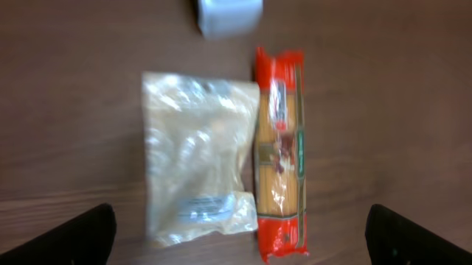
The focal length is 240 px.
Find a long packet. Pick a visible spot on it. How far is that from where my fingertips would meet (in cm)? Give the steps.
Where the fingertips would meet: pixel (234, 217), depth ≈ 9.5 cm
Long packet: pixel (279, 153), depth ≈ 34.2 cm
Ahead = object depth - fingertip depth = 34.2 - 9.5 = 24.7 cm
Right of the fingertips ≈ 6.1 cm
Down from the fingertips ≈ -0.5 cm
Total distance = √(ahead² + right² + down²) = √(24.7² + 6.1² + (-0.5)²) = 25.4 cm
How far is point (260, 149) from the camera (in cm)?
35.2
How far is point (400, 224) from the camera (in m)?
0.075
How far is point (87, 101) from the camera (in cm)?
31.6
